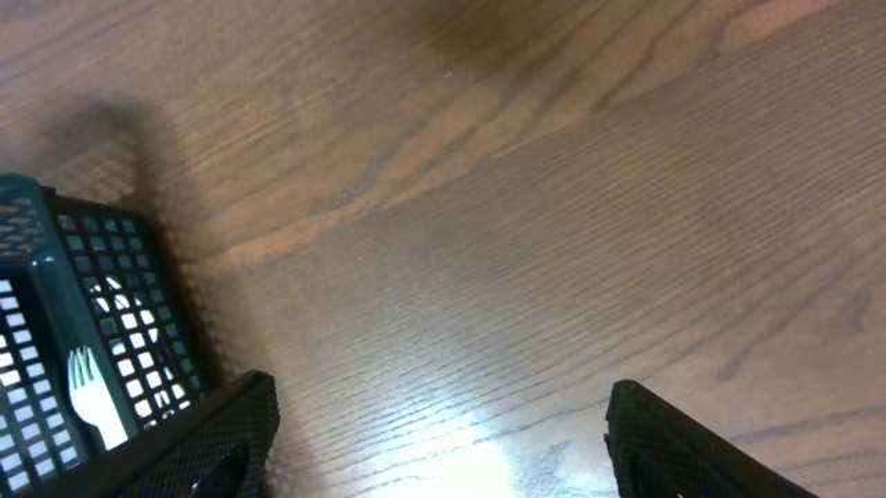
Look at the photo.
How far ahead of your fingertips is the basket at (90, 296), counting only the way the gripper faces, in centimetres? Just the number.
13
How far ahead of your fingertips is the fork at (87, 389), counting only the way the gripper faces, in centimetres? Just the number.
16
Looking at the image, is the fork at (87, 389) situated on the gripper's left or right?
left
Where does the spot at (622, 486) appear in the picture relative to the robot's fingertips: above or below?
below
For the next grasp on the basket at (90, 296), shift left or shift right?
left
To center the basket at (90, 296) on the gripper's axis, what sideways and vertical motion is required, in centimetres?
18 left, then 5 down
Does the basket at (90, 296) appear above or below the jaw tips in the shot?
above
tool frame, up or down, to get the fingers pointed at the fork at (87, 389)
down
